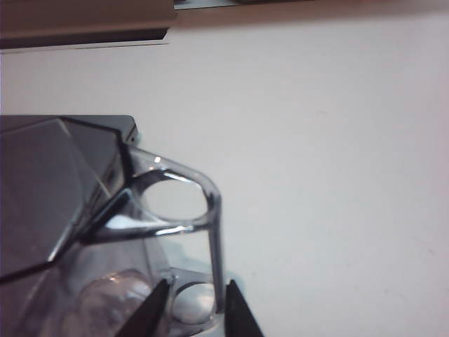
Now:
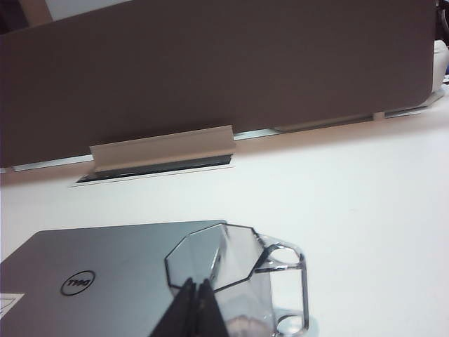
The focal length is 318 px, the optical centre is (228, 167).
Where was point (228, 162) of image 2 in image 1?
[161, 37]
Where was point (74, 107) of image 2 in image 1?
out of view
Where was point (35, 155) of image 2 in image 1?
out of view
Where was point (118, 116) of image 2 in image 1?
out of view
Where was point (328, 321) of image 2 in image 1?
[261, 294]
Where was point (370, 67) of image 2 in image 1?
out of view
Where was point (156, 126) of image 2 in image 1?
out of view
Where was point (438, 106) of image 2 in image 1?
out of view
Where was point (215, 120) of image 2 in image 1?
out of view
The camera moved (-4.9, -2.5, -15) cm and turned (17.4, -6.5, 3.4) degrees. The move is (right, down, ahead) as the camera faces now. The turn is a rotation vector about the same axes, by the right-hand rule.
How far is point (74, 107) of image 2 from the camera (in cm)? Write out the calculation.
In image 1: out of view, so can't triangulate
Depth by eye ≈ 78.3 cm
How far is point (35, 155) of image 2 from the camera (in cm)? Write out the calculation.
In image 1: out of view, so can't triangulate
Depth by eye ≈ 88.4 cm
